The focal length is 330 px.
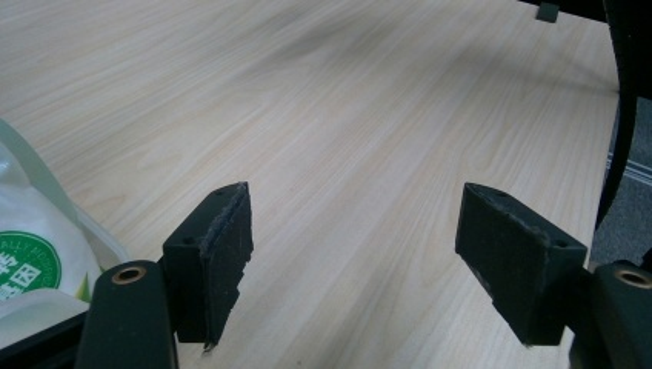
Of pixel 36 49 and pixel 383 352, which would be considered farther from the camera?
pixel 36 49

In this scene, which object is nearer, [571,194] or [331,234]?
[331,234]

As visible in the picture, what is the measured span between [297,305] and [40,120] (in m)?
0.231

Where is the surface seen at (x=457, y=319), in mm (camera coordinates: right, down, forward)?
(63, 64, 159)

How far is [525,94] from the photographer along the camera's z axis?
0.275 meters

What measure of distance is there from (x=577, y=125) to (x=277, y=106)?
229mm

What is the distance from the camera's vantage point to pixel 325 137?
0.235m

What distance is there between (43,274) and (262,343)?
8.7 cm

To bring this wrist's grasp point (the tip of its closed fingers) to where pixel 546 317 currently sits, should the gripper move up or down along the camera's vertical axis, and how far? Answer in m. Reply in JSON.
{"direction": "down", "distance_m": 0.021}

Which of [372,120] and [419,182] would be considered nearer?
[419,182]

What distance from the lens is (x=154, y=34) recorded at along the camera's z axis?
318 mm

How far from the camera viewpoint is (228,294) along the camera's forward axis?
81 mm

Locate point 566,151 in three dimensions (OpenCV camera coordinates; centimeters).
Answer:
(16.9, -2.3, 23.3)

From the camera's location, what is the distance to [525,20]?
36.2 cm

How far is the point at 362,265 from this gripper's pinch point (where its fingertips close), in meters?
0.071

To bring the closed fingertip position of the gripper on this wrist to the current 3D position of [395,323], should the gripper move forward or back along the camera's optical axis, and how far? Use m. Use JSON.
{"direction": "forward", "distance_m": 0.043}

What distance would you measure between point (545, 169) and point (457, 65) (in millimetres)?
128

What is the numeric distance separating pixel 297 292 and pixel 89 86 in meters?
0.240

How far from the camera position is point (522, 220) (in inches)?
3.03

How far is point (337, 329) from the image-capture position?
0.154 metres

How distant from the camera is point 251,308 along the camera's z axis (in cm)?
15.9

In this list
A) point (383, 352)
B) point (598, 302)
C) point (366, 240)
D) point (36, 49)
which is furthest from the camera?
point (36, 49)

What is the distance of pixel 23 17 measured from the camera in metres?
0.330

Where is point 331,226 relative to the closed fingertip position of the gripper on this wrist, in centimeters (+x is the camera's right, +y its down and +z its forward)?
(-0.7, 1.6, 7.6)

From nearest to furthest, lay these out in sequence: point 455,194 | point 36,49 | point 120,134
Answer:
point 455,194, point 120,134, point 36,49

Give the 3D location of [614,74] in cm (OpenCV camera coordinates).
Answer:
(25.9, -9.9, 29.8)

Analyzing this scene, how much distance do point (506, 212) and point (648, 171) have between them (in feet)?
4.658
